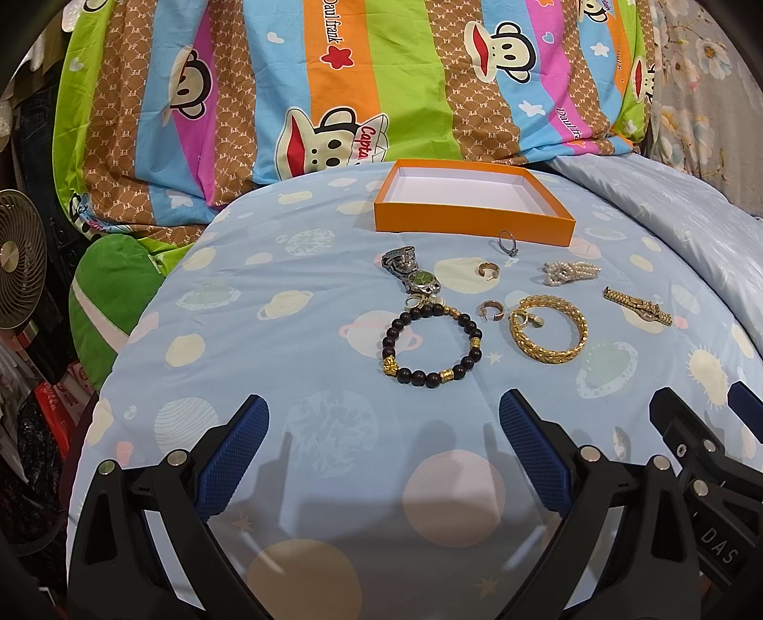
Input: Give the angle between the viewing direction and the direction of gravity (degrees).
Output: 48
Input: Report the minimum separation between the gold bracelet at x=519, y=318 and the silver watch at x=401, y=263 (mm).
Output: 57
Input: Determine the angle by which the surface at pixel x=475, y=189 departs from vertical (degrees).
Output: 89
